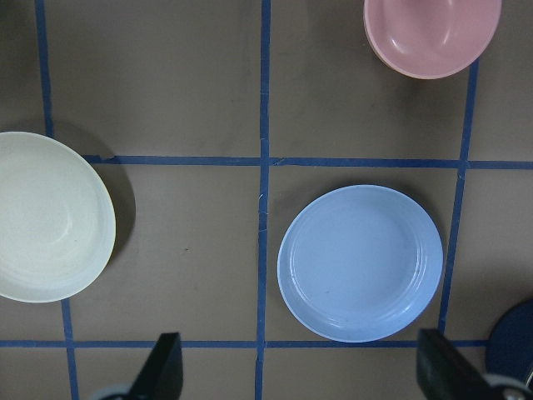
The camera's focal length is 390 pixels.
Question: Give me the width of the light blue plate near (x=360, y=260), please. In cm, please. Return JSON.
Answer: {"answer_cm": 19.7}

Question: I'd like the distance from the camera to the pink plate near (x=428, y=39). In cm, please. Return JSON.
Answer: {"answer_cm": 42.3}

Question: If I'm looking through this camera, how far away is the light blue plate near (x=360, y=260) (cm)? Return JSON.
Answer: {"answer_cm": 48.5}

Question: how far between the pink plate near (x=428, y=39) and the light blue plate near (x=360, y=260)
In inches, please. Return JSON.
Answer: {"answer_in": 10.5}

